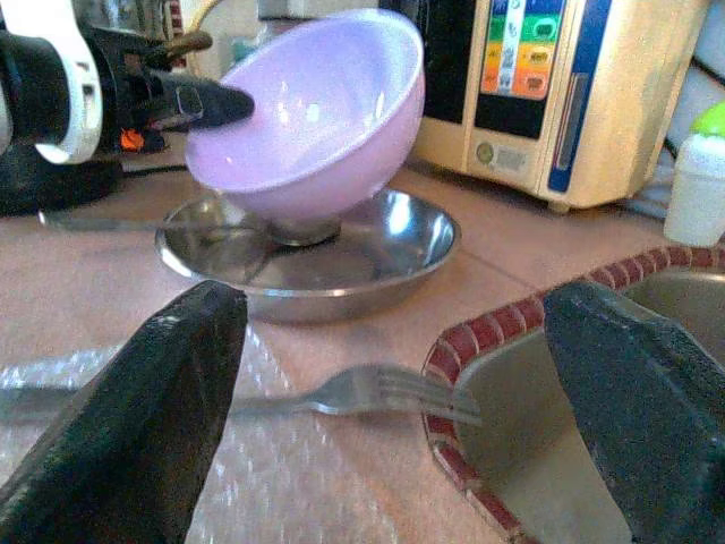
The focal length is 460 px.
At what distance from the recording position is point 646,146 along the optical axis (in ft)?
1.243

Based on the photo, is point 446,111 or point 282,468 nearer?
point 282,468

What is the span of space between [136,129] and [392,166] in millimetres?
128

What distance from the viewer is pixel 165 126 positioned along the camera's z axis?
9.33 inches

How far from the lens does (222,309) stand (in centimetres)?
8.4

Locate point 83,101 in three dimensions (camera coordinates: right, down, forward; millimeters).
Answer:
(-125, -74, 204)

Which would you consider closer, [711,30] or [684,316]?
[684,316]

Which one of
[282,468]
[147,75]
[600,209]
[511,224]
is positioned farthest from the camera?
[600,209]

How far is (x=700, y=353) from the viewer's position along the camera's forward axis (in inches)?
2.71

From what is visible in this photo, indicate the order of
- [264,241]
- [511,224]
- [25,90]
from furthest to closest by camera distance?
[511,224], [264,241], [25,90]

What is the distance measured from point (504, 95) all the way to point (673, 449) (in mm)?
367

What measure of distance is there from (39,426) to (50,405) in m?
0.010

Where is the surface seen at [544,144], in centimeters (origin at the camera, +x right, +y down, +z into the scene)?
(14.5, -9.6, 36.1)

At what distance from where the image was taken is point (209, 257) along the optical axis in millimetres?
280

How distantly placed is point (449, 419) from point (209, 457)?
4.92 inches

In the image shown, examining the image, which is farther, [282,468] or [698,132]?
[698,132]

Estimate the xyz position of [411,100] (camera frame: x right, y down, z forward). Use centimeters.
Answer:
(2.4, -7.9, 21.9)

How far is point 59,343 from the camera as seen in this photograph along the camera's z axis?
209mm

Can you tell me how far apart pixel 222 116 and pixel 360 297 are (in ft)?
0.446

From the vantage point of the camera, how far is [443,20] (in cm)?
42.0

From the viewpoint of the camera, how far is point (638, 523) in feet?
0.233

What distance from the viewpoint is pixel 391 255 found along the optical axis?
0.965 ft

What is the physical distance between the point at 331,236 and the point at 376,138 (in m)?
0.120
